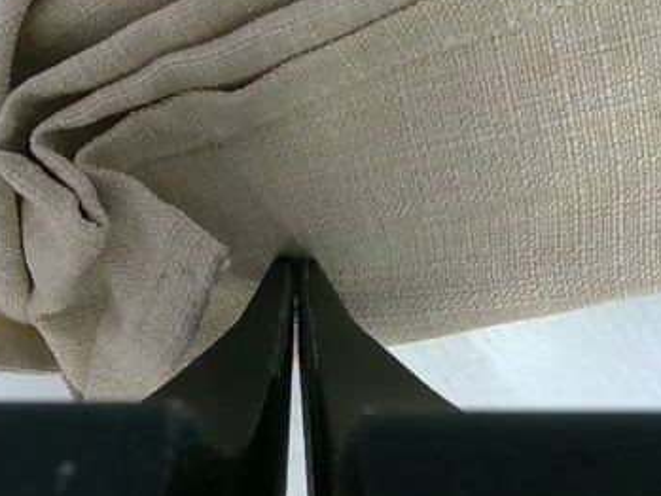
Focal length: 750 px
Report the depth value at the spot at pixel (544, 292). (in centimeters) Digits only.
13.4
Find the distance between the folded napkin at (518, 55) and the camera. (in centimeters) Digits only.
11.5
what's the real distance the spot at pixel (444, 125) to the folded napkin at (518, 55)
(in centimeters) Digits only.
1.6
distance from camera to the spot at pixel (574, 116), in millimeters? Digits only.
119
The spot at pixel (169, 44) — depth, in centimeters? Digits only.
11.7
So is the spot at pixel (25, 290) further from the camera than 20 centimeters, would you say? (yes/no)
No
